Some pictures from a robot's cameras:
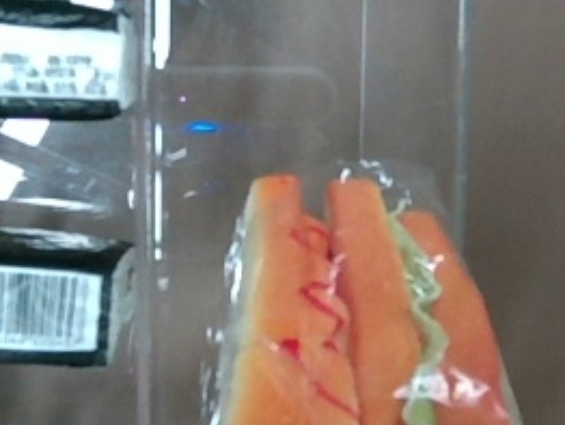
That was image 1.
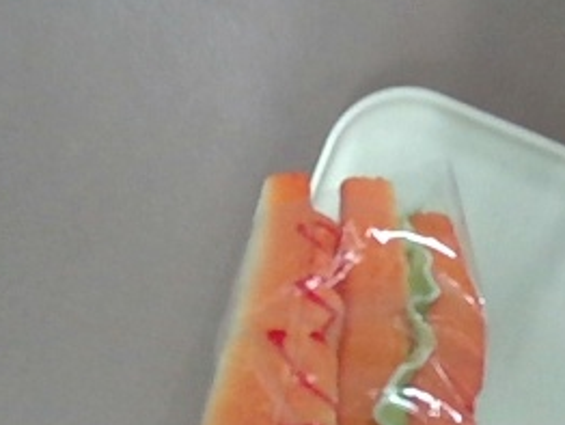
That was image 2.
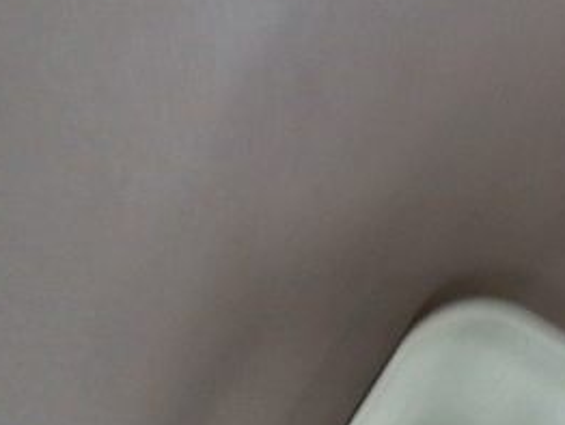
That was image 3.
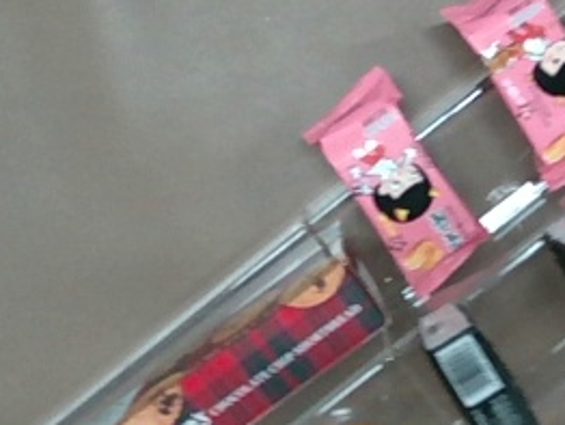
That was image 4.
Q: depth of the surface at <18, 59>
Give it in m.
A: approx. 0.537m
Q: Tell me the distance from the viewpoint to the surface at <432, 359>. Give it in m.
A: approx. 0.392m
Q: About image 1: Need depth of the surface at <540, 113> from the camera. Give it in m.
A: approx. 0.350m
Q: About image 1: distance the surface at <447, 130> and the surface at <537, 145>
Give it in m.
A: approx. 0.041m
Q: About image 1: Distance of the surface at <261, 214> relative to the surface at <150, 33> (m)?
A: approx. 0.181m
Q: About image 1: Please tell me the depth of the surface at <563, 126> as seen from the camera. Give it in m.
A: approx. 0.351m
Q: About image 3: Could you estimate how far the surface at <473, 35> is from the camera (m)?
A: approx. 0.291m
